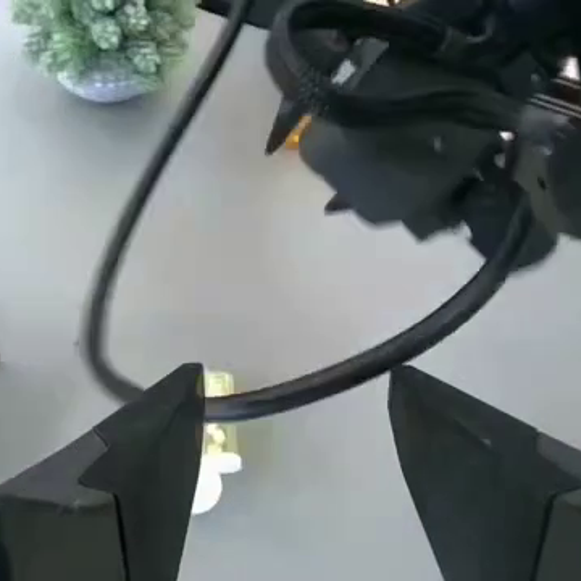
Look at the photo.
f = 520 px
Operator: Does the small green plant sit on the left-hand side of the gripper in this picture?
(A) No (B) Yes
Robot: (B) Yes
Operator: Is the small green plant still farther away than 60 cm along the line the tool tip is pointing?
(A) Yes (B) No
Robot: (B) No
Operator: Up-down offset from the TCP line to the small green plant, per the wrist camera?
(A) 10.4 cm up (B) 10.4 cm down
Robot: (A) 10.4 cm up
